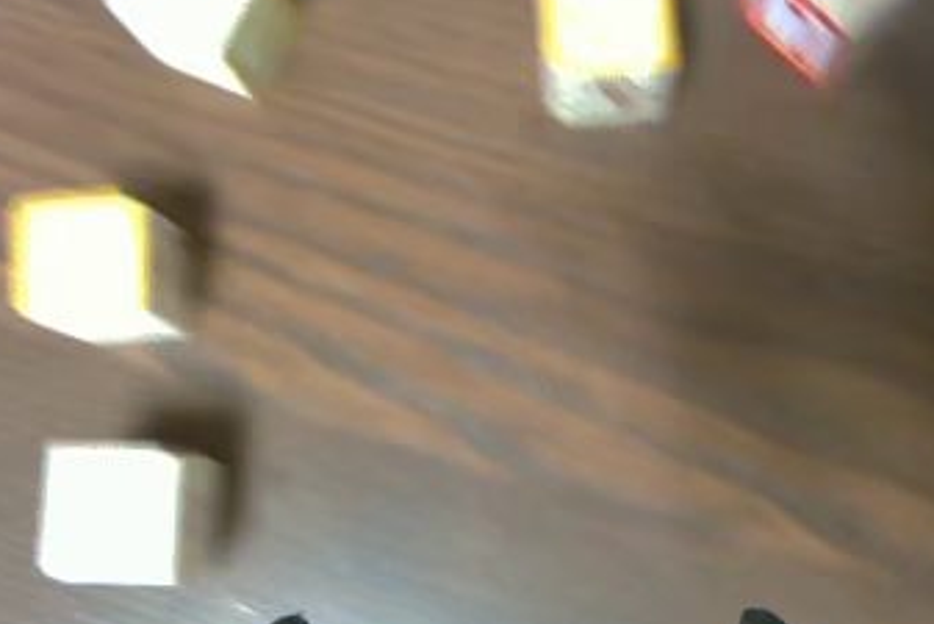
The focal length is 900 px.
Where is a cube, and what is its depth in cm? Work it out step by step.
Pixel: (608, 15)
Opposite edges: (541, 39), (676, 29)
Apparent size = sqrt((676 - 541)^2 + (39 - 29)^2) = 135 px
Real size: about 3.4 cm
Distance = focal length * real size / apparent size = 900 * 3.4 / 135 = 22.7 cm
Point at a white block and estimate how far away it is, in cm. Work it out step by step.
Pixel: (126, 514)
Opposite edges: (128, 445), (128, 583)
Apparent size = 583 - 445 = 138 px
Real size: about 3.3 cm
Distance = focal length * real size / apparent size = 900 * 3.3 / 138 = 21.5 cm
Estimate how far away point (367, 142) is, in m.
0.26
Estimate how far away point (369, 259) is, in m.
0.25
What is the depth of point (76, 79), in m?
0.27
